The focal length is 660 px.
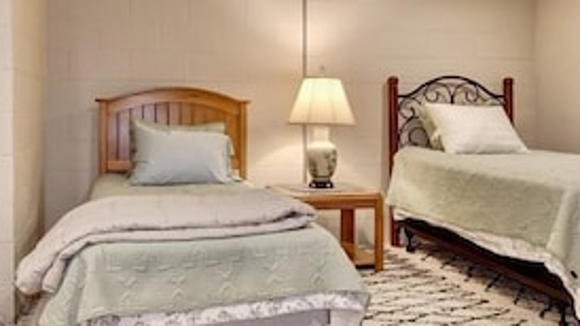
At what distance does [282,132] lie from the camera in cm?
467

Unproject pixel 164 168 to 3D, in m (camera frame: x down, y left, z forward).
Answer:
(0.03, 0.71, 3.64)

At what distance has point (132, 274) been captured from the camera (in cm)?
224

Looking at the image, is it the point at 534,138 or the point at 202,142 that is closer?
the point at 202,142

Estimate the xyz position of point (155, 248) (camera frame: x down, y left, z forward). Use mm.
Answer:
(299, 475, 2280)

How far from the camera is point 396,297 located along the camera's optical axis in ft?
11.9

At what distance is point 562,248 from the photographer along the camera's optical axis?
2.92m

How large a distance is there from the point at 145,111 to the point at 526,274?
2474mm

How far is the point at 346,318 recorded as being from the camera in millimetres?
2418

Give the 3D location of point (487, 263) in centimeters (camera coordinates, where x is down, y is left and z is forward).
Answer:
(54, -105, 366)

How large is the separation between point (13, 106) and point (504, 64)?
3.69 m

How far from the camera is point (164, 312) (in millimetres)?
2271

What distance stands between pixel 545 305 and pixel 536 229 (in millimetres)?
589

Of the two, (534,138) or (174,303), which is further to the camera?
(534,138)

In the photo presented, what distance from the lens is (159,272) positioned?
2.27 m

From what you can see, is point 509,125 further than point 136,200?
Yes

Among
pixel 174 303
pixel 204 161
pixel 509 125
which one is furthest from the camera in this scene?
pixel 509 125

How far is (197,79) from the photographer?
14.6 feet

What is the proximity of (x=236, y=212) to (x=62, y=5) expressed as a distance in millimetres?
2419

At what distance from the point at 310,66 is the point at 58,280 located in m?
2.82

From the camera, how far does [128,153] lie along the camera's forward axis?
167 inches

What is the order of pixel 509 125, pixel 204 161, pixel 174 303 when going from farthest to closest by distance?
pixel 509 125 → pixel 204 161 → pixel 174 303

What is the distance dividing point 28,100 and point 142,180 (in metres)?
0.76
